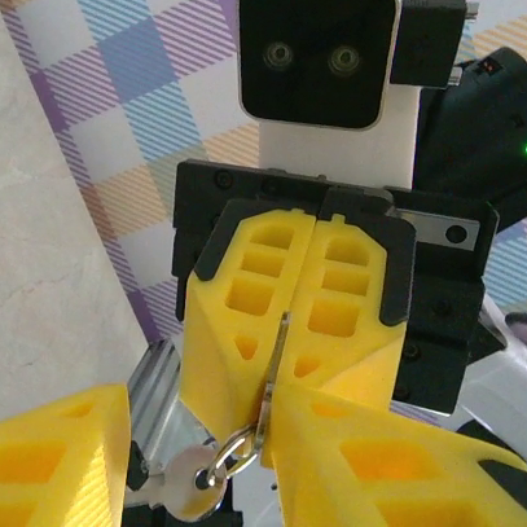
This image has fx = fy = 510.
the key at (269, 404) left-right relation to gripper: Right
